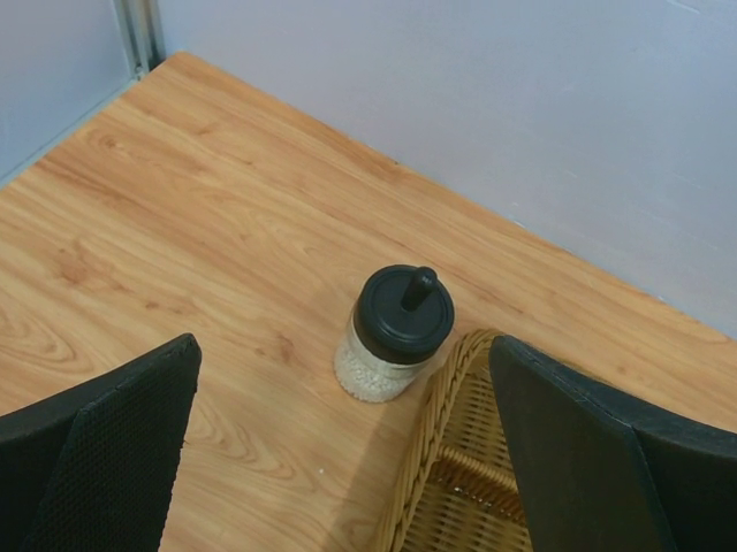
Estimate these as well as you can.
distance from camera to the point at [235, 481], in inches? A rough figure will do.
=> The point at [235, 481] sits about 13 inches away.
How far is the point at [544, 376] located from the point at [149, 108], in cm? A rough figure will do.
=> Somewhere around 50 centimeters.
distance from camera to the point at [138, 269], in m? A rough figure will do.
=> 0.41 meters from the camera.
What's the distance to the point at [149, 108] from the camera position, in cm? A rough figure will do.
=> Maybe 49 centimeters.
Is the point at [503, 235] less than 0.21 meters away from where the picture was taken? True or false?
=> False.
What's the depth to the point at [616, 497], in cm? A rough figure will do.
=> That's 8 centimeters.
